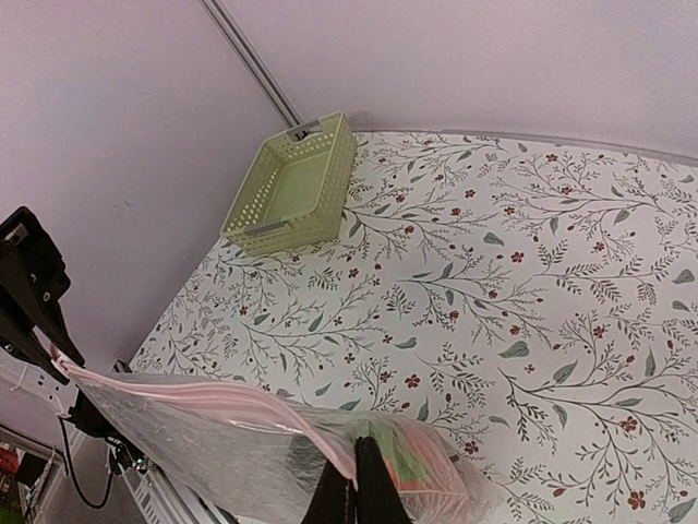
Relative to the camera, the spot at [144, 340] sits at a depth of 70.7 cm.
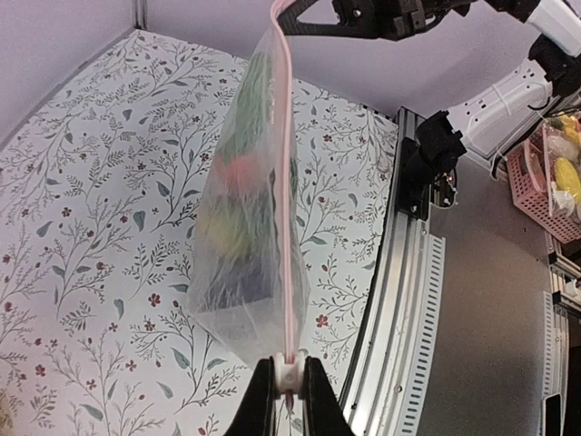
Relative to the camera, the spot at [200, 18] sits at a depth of 64.8 cm.
